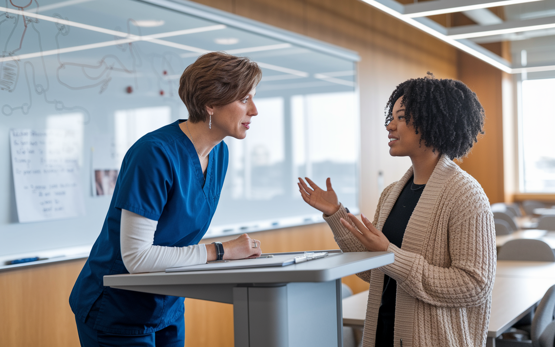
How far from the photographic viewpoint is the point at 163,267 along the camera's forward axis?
1184 mm

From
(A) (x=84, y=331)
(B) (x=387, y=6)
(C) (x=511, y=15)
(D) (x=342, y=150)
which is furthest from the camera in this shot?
(C) (x=511, y=15)

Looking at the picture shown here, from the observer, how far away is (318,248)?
457cm

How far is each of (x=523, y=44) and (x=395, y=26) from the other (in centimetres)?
350

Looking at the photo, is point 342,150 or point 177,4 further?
point 342,150

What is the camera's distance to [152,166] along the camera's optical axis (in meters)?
1.25

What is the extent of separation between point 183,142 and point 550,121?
27.7 feet

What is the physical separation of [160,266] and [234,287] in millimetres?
236

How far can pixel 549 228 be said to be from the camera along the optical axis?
5.60 metres

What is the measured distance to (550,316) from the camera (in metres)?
2.46

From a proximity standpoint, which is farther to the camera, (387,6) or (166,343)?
(387,6)

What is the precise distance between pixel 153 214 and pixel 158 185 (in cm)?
8

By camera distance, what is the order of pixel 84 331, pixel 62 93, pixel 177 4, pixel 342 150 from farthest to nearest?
pixel 342 150, pixel 177 4, pixel 62 93, pixel 84 331

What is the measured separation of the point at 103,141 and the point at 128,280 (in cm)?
182

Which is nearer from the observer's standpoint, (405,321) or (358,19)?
(405,321)

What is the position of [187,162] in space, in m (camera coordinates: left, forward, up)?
(0.26, 1.39, 0.03)

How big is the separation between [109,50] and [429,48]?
5.62 meters

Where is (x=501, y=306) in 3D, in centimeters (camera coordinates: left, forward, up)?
(-114, 249, -68)

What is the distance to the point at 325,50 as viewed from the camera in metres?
4.56

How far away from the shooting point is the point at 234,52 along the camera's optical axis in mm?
3566

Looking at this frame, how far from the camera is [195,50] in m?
3.31

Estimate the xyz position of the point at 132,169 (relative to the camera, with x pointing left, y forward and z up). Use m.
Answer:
(0.37, 1.24, 0.01)

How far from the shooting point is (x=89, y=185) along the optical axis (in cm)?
264
